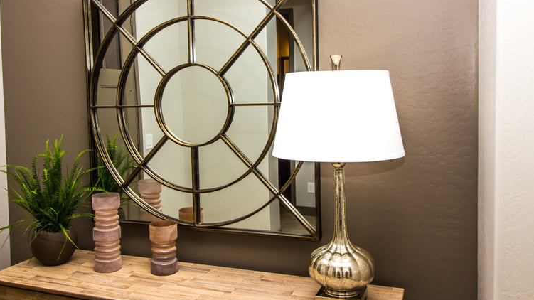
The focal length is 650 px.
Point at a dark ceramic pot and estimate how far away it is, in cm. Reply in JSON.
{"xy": [52, 247], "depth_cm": 224.7}
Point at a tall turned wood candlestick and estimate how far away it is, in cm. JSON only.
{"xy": [107, 232], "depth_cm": 220.1}
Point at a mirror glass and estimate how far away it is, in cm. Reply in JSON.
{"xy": [203, 98], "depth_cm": 222.5}
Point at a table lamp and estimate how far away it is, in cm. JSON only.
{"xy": [340, 141], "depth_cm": 172.4}
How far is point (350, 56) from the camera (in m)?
2.071
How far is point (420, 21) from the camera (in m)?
1.983
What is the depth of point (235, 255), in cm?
227.3
